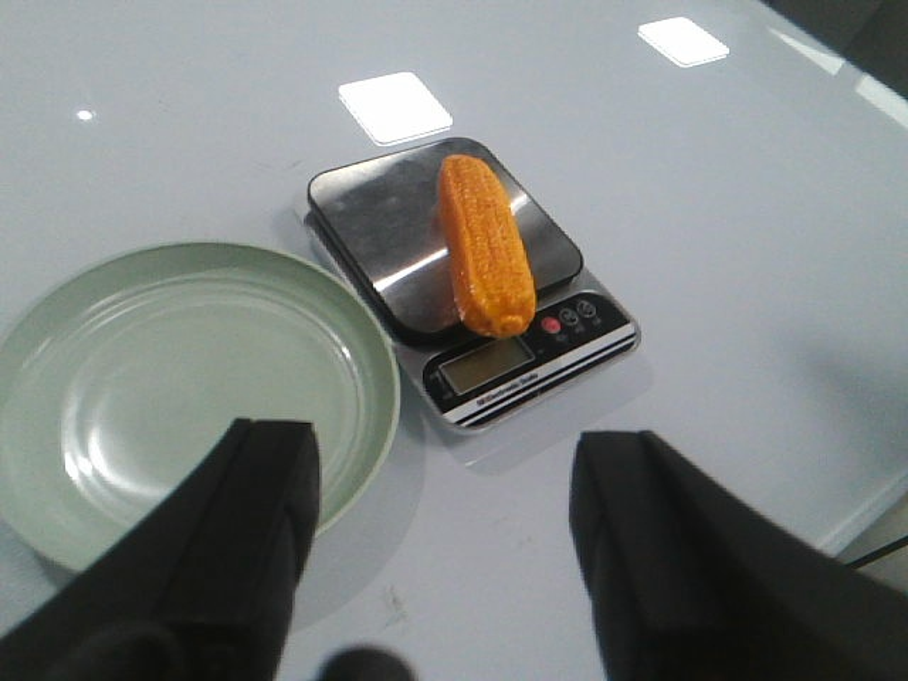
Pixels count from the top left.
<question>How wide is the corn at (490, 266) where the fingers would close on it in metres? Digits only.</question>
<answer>0.041</answer>
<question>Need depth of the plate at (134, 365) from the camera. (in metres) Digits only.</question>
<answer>0.369</answer>
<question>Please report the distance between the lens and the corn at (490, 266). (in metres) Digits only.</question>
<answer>0.366</answer>
